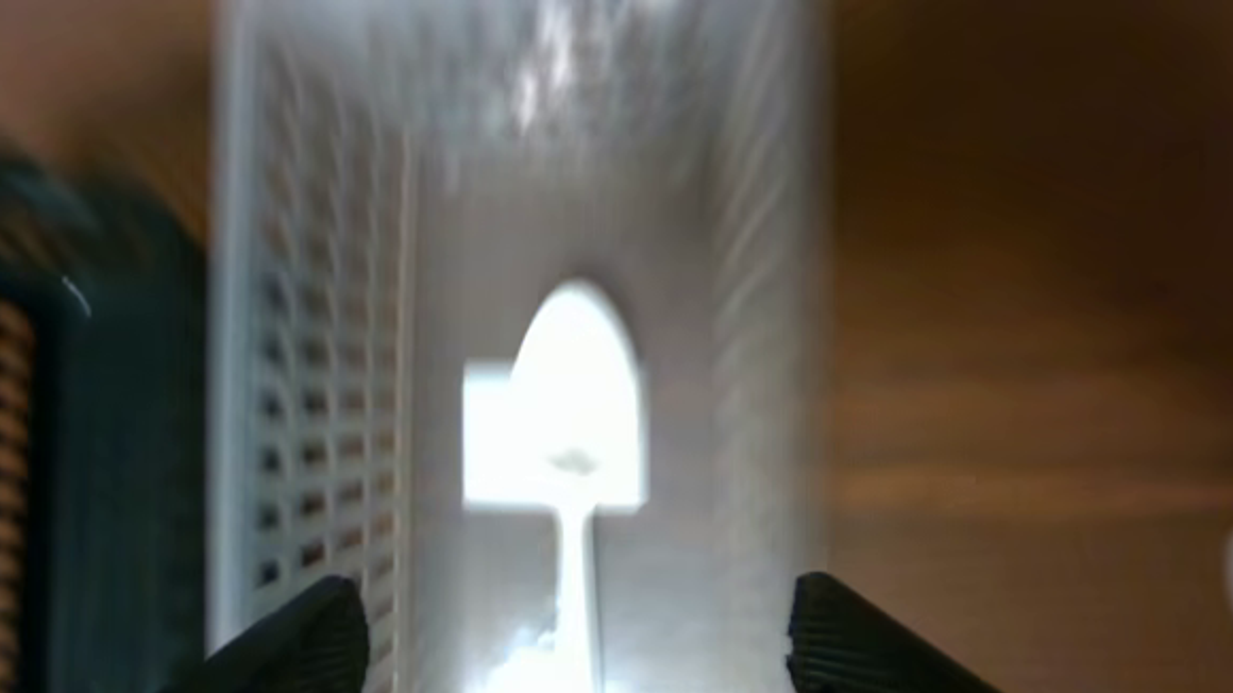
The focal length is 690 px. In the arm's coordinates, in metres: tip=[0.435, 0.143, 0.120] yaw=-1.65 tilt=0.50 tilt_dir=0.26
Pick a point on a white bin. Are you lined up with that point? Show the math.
White bin: pixel (483, 147)
Going straight down, the gripper lands at: (639, 503)
Offset right in the picture ≈ -0.053 m
Offset up in the picture ≈ 0.119 m
Picture right, in the arm's axes = (cos(yaw), sin(yaw)) = (cos(-1.65), sin(-1.65)) = (-0.079, -0.997)
Picture up, in the arm's axes = (-sin(yaw), cos(yaw)) = (0.997, -0.079)
Move = offset right × picture right + offset up × picture up = -0.053 × (-0.079, -0.997) + 0.119 × (0.997, -0.079) = (0.123, 0.043) m
Goal = tip + move = (0.435, 0.143) + (0.123, 0.043) = (0.558, 0.186) m
Distance to move = √(0.123² + 0.043²) = 0.130 m
Lined up (within 0.02 m)? 0.130 ≥ 0.02, so no
